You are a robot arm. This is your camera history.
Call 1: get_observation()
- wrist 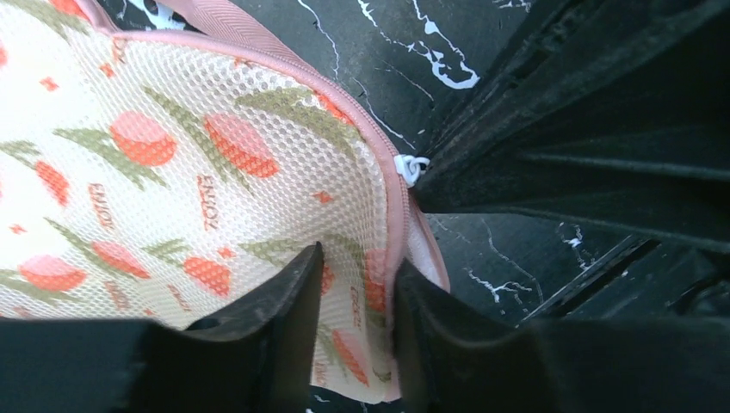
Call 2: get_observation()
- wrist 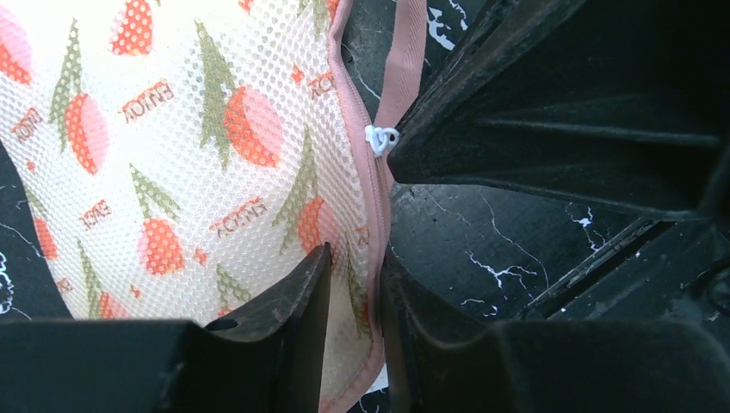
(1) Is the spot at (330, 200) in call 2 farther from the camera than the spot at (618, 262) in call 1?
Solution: no
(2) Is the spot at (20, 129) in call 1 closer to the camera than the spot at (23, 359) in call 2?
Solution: no
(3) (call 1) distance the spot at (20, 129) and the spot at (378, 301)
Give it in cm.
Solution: 17.1
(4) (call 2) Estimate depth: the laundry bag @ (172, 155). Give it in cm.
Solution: 14.2
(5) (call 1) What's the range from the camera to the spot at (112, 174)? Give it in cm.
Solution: 15.6
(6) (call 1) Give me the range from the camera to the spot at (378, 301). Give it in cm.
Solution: 12.4
